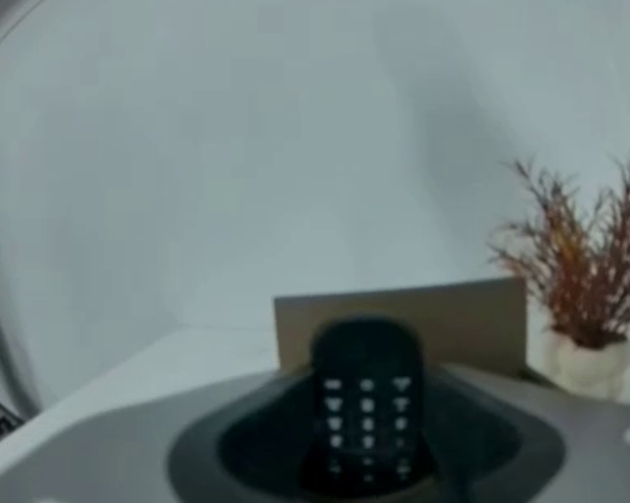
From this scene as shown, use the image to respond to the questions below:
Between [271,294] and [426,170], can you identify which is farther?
[271,294]

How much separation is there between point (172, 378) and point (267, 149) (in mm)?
404

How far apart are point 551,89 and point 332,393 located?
27.17 inches

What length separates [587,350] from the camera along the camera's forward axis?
13.6 centimetres

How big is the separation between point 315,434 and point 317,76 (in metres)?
0.53

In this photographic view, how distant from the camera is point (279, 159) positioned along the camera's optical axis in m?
0.45

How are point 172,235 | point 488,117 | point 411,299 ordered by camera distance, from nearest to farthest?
point 411,299 < point 488,117 < point 172,235

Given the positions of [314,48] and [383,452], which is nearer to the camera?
[383,452]

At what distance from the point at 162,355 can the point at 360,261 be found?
37.4 centimetres

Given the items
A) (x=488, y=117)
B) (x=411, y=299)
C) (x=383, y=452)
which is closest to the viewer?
(x=383, y=452)

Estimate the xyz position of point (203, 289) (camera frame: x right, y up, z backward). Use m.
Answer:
(-0.226, -0.076, -0.498)

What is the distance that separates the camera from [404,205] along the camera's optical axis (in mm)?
418

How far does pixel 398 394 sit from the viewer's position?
0.09 meters

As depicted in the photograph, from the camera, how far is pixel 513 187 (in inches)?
14.72

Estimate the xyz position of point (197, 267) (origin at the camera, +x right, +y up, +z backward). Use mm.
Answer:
(-239, -33, -496)

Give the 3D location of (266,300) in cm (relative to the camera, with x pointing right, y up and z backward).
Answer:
(-9.4, -9.4, -47.9)

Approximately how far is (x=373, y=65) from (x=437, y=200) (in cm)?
29.4

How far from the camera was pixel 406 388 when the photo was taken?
87mm

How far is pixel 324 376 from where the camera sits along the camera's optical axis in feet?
0.31

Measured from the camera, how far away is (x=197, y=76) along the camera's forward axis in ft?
1.51

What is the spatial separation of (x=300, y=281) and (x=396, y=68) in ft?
1.48

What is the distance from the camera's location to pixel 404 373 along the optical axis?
0.09m

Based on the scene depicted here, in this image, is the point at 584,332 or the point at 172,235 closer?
the point at 584,332
